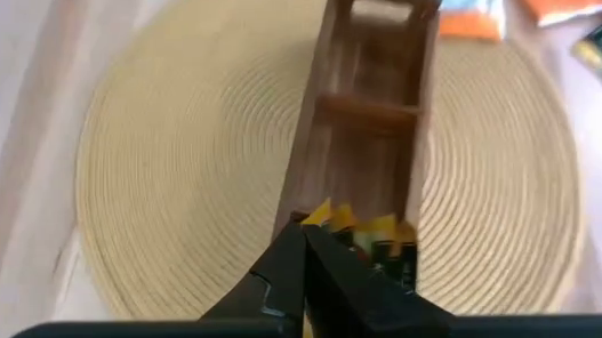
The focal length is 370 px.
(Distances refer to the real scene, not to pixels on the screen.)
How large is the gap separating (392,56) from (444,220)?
131mm

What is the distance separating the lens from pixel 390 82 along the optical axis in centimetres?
29.3

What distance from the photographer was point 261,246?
9.77 inches

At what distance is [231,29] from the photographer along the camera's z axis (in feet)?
1.012

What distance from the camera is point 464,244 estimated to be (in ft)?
0.848

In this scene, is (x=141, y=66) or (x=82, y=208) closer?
(x=82, y=208)

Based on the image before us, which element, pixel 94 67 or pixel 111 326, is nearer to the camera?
pixel 111 326

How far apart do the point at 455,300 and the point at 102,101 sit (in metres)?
0.291

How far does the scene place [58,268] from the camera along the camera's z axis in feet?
0.767

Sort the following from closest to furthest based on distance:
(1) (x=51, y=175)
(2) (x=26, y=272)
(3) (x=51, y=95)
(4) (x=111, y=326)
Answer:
1. (4) (x=111, y=326)
2. (2) (x=26, y=272)
3. (1) (x=51, y=175)
4. (3) (x=51, y=95)

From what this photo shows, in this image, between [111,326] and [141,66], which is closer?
[111,326]

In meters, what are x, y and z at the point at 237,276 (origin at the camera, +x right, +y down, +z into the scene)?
(-0.042, 0.071, 0.240)

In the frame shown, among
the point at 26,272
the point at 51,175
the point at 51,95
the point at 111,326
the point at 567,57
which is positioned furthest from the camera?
the point at 567,57

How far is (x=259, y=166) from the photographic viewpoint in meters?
0.268

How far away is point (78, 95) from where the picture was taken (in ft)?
0.915

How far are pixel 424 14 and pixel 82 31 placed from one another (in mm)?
269

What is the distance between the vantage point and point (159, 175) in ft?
0.855

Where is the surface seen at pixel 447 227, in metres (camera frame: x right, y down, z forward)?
(0.100, 0.041, 0.262)

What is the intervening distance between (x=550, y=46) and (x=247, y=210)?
28.4 cm

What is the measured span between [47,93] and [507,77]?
1.198ft

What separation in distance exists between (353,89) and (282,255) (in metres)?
0.228

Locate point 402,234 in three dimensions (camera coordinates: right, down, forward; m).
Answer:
(0.049, 0.032, 0.184)

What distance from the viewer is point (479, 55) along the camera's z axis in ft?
1.033
